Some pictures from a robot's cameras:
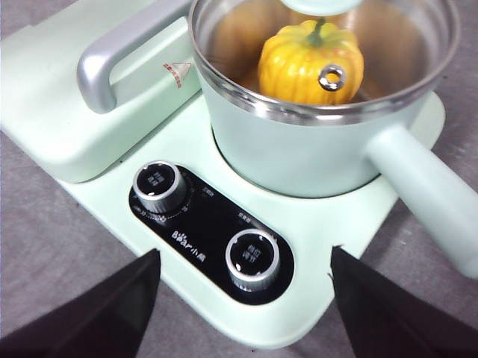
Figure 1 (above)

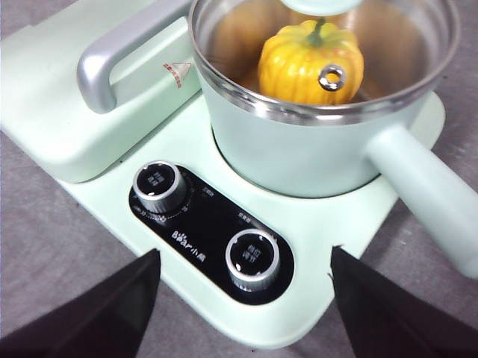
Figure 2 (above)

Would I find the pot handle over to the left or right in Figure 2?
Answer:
Right
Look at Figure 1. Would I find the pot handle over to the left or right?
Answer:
Right
